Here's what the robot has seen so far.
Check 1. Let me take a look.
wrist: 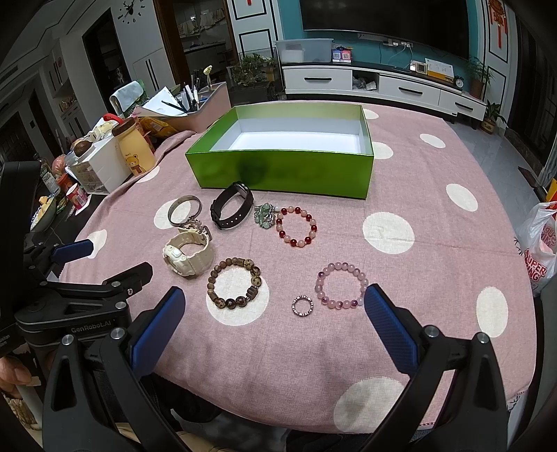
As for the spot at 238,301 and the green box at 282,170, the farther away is the green box at 282,170.
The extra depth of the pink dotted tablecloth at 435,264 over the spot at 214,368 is 1.3 in.
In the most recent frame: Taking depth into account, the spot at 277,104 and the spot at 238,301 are 15.1 in apart.
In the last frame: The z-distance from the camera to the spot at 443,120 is 17.8 in.
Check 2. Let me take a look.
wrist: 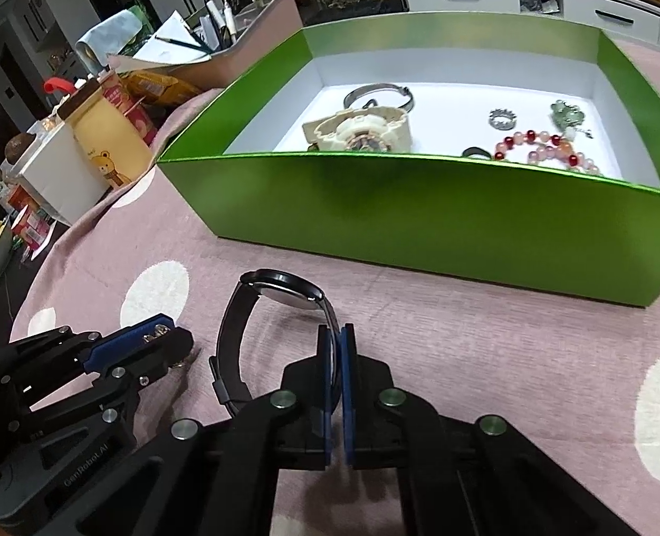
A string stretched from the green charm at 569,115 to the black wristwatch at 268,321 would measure 10.1 in.
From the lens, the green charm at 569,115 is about 6.9 in away.
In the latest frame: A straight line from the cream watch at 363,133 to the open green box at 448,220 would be 3.4 in long.
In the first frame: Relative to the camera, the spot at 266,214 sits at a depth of 11.3 in.
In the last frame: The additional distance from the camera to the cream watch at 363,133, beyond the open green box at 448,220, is 2.2 in.
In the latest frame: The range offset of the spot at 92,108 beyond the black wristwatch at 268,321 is 3.4 in.
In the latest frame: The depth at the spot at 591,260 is 3.9 in.
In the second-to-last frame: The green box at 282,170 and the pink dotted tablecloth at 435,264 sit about 9.4 in from each other.
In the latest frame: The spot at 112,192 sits 13.6 in from the camera.
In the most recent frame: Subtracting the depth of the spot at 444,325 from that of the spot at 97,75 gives 9.8 in.
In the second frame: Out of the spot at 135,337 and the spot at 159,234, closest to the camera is the spot at 135,337.
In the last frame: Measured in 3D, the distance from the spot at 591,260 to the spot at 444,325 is 2.9 in.
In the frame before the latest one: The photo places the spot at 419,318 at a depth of 6.8 in.
